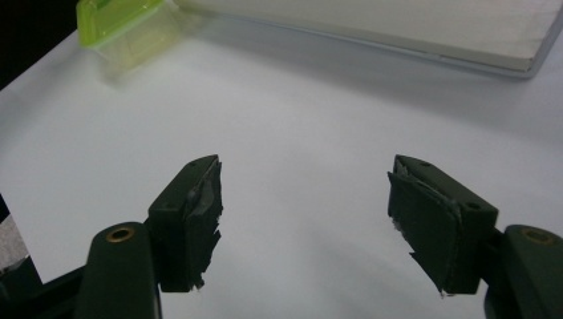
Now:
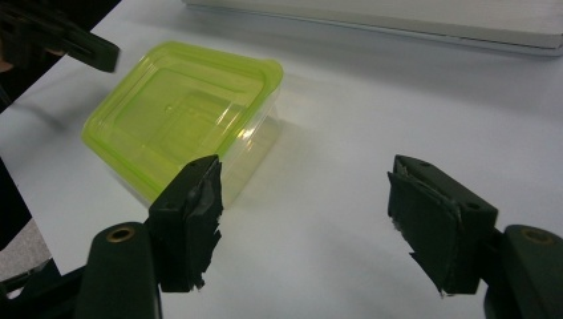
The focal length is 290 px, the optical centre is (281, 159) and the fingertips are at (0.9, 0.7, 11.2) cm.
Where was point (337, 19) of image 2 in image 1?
[325, 30]
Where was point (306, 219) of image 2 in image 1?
[295, 223]
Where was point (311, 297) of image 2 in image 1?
[301, 298]
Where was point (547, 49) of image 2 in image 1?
[517, 71]
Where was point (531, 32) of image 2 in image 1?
[504, 55]
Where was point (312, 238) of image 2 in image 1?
[302, 241]
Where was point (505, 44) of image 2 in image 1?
[480, 64]
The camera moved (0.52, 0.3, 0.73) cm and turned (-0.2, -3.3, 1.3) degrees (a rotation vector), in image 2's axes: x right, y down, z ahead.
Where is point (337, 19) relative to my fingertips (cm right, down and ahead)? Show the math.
Match in image 1: (325, 30)
Lens distortion: small
With the camera's turn undone = (325, 30) rotated by (0.2, 3.3, -1.3) degrees = (339, 26)
Disparity in y = 26 − 19 = 7 px, too small to triangulate
Estimated depth ≈ 24.7 cm
Right of the camera ≈ 4.9 cm
Down from the camera ≈ -12.0 cm
From the fingertips = (right, down, depth) − fingertips = (4.9, -12.0, 24.7) − (0.9, 0.7, 11.2) = (4.0, -12.7, 13.5) cm
Between the fingers? no
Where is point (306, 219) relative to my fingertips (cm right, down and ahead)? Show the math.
Match in image 1: (295, 223)
Lens distortion: small
With the camera's turn undone = (295, 223) rotated by (0.2, 3.3, -1.3) degrees = (313, 222)
Disparity in x = 313 − 306 = 7 px, too small to triangulate
Estimated depth ≈ 18.0 cm
Right of the camera = (x − centre x) × depth ÷ focal length = (306 − 281) × 18.0 ÷ 290 = 1.6 cm
Down from the camera = (y − centre y) × depth ÷ focal length = (219 − 159) × 18.0 ÷ 290 = 3.7 cm
From the fingertips = (right, down, depth) − fingertips = (1.6, 3.7, 18.0) − (0.9, 0.7, 11.2) = (0.7, 3.0, 6.8) cm
Between the fingers? no
